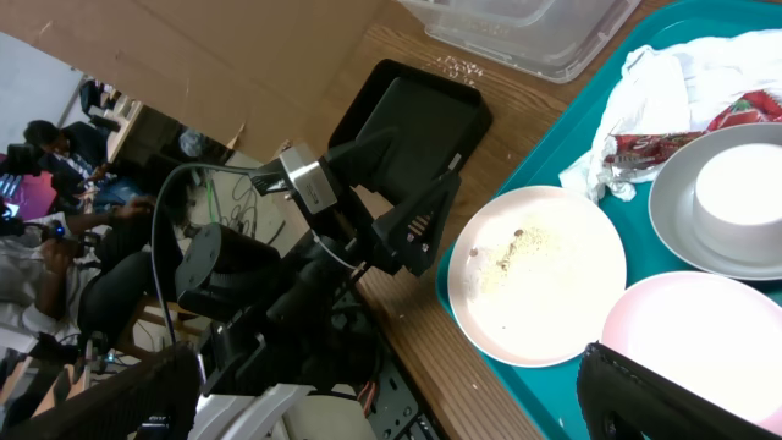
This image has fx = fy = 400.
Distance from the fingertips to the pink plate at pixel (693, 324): 32.9 cm.
